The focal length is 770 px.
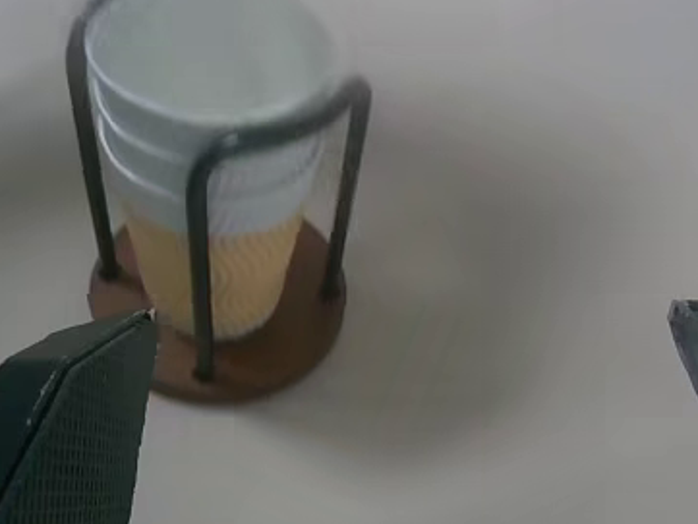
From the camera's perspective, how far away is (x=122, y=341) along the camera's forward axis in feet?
0.284

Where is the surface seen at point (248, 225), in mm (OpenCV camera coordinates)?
(-31, -11, 238)

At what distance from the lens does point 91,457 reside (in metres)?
0.076

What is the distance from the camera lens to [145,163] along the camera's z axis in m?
0.219

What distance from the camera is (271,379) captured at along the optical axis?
0.952ft

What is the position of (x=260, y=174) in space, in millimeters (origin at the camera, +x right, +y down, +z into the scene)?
(-25, -25, 219)

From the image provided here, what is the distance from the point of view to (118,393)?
0.281 feet

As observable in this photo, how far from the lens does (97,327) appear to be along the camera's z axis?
0.089 meters

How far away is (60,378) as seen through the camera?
0.236ft

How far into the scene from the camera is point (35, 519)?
6.4cm

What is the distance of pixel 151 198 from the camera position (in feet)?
0.756

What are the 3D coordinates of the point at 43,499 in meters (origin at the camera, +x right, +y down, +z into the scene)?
(-0.026, 0.021, 0.066)
